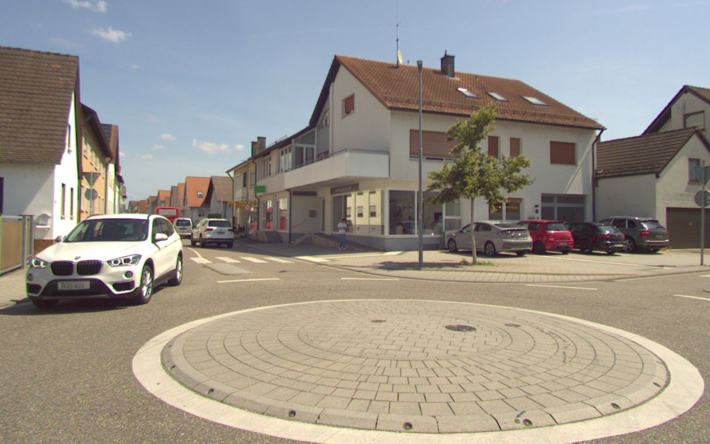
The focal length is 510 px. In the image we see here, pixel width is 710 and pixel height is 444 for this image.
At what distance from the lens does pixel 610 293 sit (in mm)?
10504

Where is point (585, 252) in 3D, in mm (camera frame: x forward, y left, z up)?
(22995, -10406, -1325)

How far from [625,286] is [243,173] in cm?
3915

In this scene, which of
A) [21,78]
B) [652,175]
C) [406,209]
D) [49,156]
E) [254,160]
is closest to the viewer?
[49,156]

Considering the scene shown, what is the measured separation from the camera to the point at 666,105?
34.0 m

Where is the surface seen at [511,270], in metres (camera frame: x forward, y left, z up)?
(15.17, -4.63, -1.39)

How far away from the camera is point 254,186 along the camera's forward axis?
41708 mm

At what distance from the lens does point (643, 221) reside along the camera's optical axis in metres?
24.5

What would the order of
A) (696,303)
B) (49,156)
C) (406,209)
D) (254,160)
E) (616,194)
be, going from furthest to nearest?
1. (254,160)
2. (406,209)
3. (616,194)
4. (49,156)
5. (696,303)

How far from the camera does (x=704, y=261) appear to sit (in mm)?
19983

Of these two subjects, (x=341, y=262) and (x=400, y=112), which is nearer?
(x=341, y=262)

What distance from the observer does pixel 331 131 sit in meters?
31.3

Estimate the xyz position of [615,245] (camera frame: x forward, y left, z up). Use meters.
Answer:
(22.29, -11.41, -0.97)

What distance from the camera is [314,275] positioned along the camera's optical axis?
14.3m

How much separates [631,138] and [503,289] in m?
23.6

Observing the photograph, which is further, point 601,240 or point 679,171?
point 679,171

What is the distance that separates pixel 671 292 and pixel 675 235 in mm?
18696

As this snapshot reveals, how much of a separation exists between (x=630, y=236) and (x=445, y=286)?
669 inches

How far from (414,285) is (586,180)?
2060cm

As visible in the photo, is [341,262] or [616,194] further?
[616,194]

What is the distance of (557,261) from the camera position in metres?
19.2

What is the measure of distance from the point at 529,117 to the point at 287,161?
632 inches

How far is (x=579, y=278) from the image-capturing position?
13.8 metres
